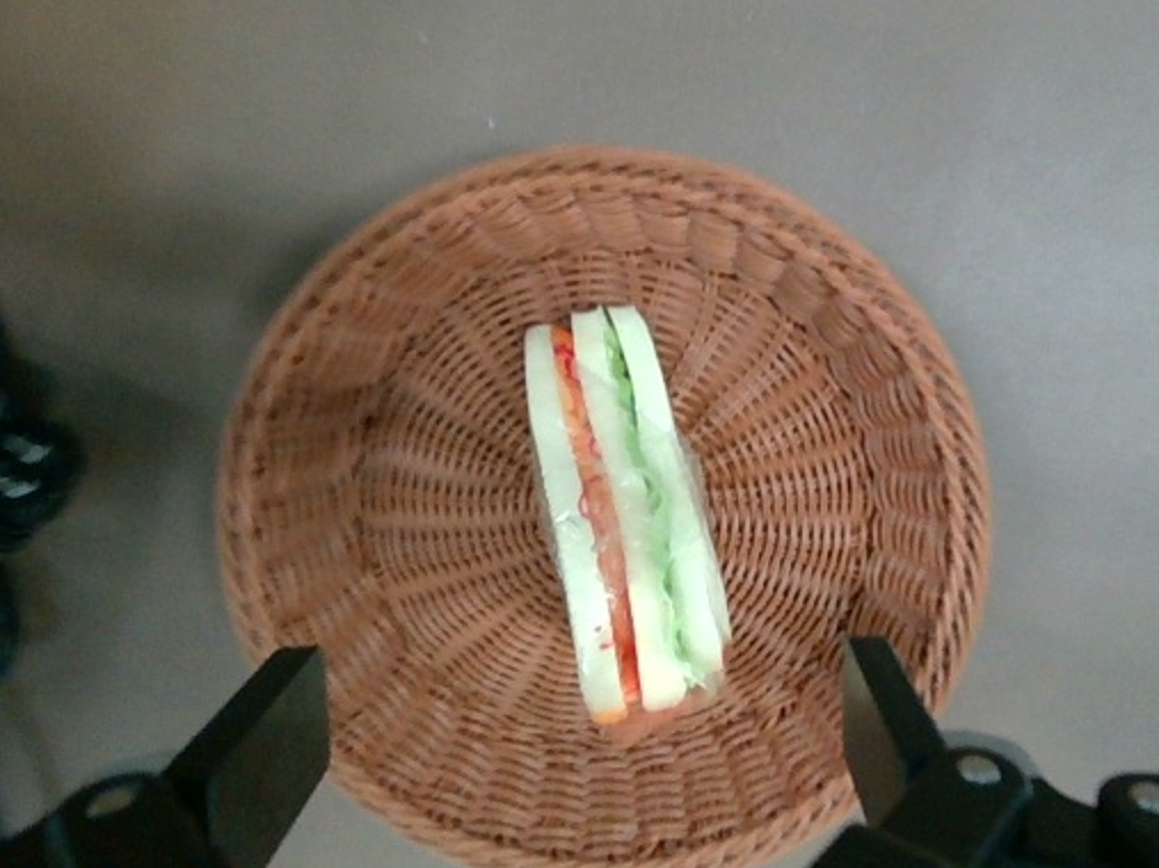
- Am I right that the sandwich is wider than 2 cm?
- yep
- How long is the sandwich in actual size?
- 14.7 cm
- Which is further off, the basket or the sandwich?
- the basket
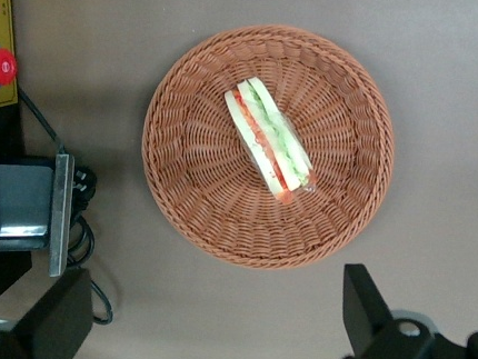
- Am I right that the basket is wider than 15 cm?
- yep
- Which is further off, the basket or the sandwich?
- the basket
